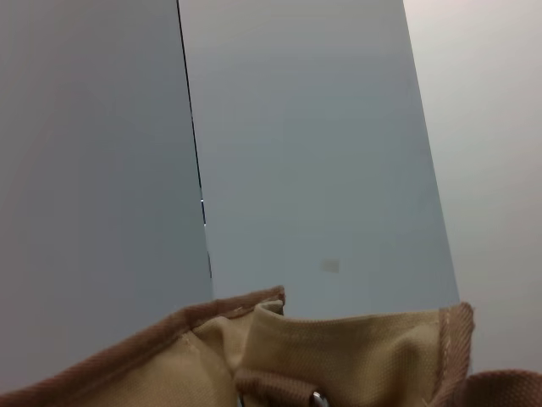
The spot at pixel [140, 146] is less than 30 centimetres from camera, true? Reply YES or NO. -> NO.
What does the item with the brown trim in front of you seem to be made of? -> Woven fabric
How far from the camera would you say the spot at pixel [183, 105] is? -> Roughly 87.2 centimetres.
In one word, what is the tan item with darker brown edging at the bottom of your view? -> Bag
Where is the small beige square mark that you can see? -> It is on the pale grey panel, above the tan item.
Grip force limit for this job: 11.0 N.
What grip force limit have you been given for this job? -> 11.0 N
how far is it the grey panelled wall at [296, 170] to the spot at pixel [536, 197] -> Roughly 43.2 centimetres.
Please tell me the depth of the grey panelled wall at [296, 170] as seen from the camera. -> Roughly 88.1 centimetres.
